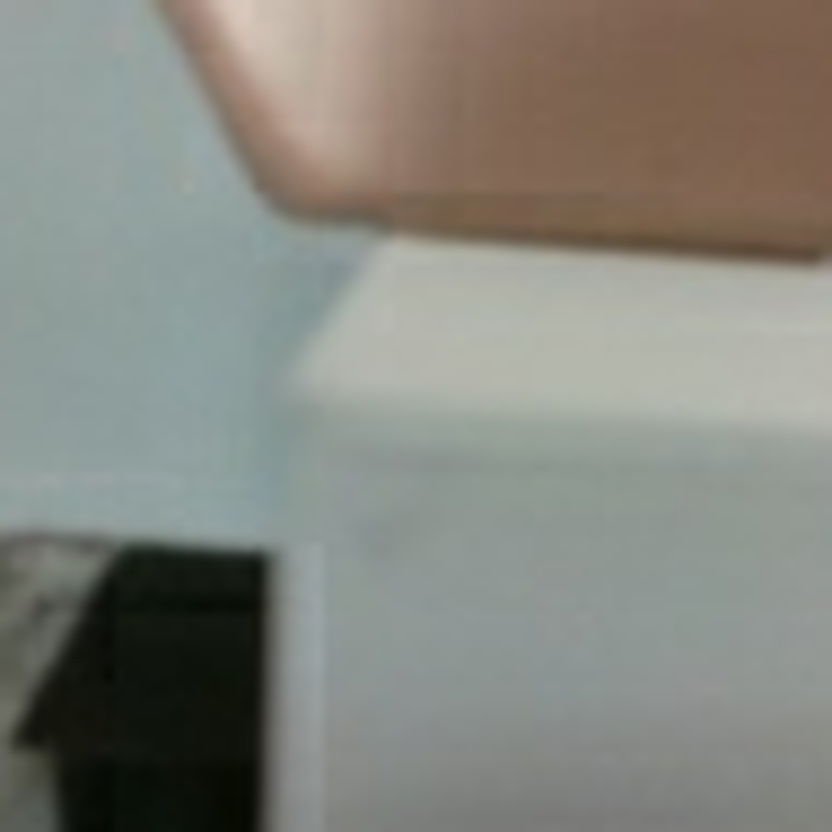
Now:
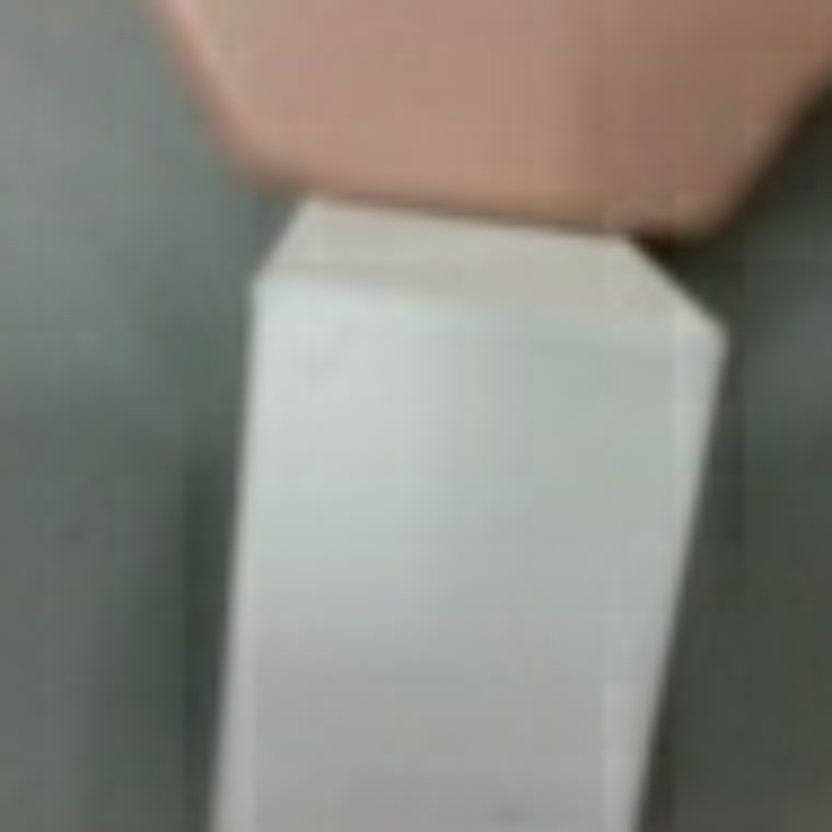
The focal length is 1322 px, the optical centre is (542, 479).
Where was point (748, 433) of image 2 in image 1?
out of view
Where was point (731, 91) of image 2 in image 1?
out of view
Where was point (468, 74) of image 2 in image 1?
out of view
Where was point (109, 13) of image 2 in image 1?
out of view
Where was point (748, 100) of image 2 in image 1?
out of view
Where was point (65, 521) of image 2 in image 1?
out of view
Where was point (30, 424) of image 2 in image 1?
out of view
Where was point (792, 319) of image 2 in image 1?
out of view
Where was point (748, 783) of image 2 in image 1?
out of view
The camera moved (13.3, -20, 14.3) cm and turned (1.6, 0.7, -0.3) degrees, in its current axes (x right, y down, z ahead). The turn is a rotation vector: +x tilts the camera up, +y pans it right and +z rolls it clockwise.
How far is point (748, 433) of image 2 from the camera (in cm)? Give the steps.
Same point in image 1: out of view, so can't triangulate
Estimated depth ≈ 10.3 cm
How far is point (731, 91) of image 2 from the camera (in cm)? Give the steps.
Same point in image 1: out of view, so can't triangulate
Estimated depth ≈ 7.8 cm
